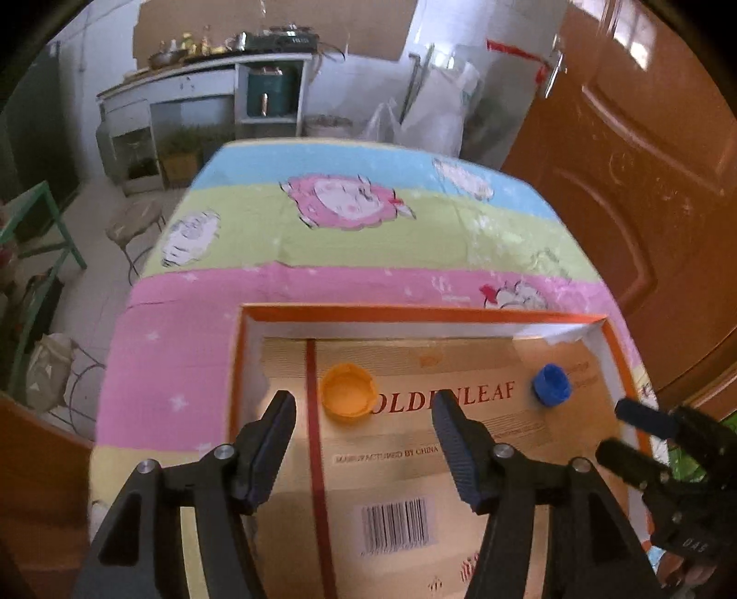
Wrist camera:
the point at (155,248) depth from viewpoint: 18.8 centimetres.
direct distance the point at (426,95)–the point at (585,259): 119.1 centimetres.
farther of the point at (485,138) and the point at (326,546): The point at (485,138).
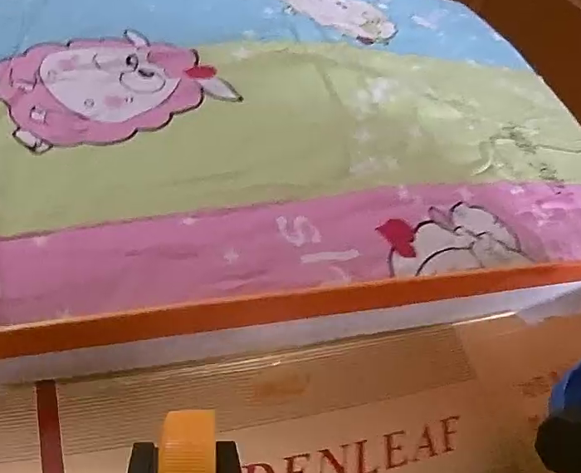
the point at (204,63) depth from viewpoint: 26.9 centimetres.
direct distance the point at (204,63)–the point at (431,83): 14.8 centimetres.
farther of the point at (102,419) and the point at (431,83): The point at (431,83).
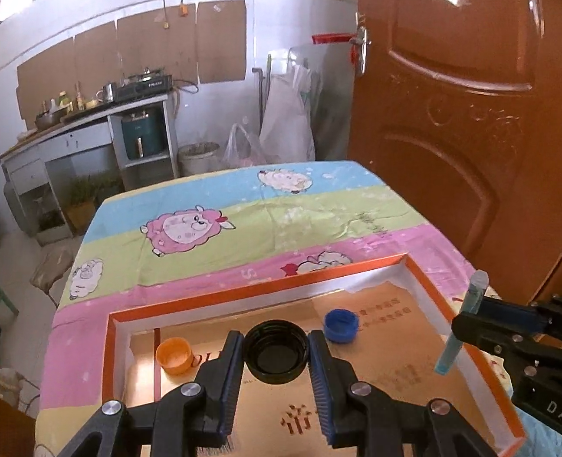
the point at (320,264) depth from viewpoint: 29.2 centimetres.
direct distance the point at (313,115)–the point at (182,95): 89.9 centimetres.
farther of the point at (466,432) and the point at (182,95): The point at (182,95).
